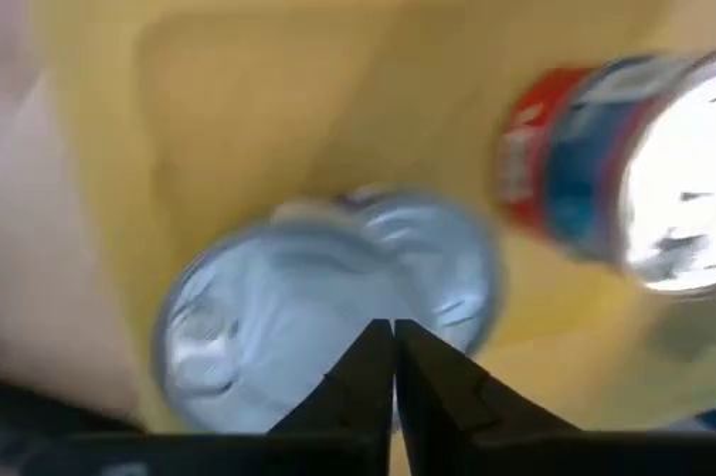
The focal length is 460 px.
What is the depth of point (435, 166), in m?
0.202
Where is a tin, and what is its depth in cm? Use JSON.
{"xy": [434, 235], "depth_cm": 17.2}
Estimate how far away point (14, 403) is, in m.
0.173
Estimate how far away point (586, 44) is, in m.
0.204
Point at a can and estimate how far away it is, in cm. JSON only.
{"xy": [652, 162], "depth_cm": 14.6}
